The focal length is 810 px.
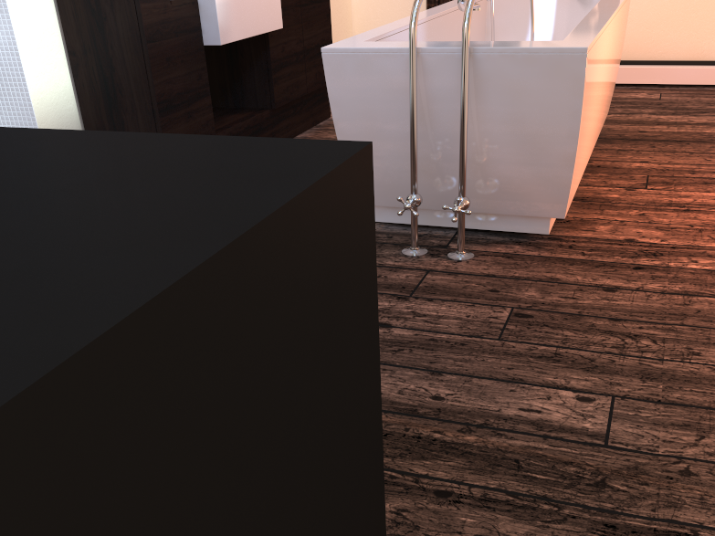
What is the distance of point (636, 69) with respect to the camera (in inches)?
209

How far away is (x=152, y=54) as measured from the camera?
122 inches

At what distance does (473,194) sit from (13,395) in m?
2.44

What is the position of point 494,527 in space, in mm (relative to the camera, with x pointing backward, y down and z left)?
(-1446, 470, -249)

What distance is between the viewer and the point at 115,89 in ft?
10.4

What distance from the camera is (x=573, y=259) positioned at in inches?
103

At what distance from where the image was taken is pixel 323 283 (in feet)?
2.53

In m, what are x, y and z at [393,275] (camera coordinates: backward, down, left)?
(-2.55, 0.02, -0.11)

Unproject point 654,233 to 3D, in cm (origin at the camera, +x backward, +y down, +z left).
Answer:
(-282, -12, -102)

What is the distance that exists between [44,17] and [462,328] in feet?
6.63

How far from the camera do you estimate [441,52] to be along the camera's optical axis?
2.46 m

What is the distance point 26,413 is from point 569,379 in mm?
1668

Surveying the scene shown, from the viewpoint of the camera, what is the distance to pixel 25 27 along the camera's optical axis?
297 cm

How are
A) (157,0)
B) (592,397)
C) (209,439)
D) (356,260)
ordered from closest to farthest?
(209,439)
(356,260)
(592,397)
(157,0)

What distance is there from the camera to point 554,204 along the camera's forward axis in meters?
2.68

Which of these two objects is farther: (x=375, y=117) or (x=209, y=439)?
(x=375, y=117)

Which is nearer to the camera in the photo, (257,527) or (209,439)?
(209,439)

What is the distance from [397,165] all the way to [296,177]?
6.71ft

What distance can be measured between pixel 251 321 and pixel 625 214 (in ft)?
8.61

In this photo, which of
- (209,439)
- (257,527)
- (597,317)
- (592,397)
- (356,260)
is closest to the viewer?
(209,439)

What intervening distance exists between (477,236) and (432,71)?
0.63m

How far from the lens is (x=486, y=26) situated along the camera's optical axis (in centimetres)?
432

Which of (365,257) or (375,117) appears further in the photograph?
(375,117)
